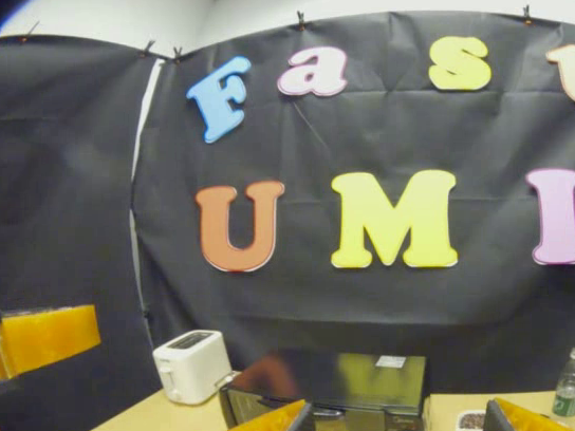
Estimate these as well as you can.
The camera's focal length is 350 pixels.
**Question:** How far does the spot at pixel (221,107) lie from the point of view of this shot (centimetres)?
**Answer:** Approx. 111.5 centimetres

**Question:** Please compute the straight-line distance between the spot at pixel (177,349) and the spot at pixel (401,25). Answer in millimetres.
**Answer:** Approx. 1327 millimetres

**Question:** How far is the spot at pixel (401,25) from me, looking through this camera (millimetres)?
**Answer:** Approx. 1000 millimetres

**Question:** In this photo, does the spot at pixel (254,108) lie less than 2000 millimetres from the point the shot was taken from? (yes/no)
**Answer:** Yes

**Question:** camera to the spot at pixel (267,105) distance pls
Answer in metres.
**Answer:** Approx. 1.100 metres

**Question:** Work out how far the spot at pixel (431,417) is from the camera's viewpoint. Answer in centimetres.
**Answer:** Approx. 55.4 centimetres

